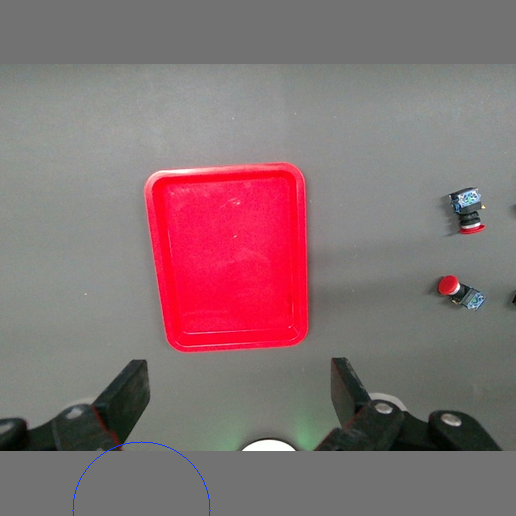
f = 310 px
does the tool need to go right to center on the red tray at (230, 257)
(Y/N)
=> N
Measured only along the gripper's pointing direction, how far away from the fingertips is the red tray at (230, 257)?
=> 41.2 cm
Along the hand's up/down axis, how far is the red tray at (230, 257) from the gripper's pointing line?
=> Up: 3.2 cm
